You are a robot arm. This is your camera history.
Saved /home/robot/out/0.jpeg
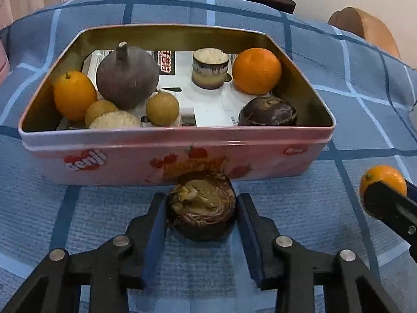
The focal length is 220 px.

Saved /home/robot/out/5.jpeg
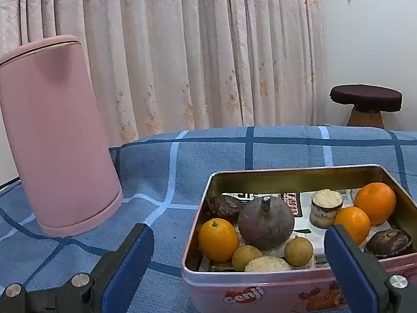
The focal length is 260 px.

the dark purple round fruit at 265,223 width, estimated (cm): 5.0
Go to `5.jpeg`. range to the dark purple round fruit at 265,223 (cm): 21.3
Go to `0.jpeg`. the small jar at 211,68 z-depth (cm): 18.6
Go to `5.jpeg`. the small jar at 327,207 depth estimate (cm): 23.8
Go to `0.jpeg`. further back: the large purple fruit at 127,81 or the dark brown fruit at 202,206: large purple fruit
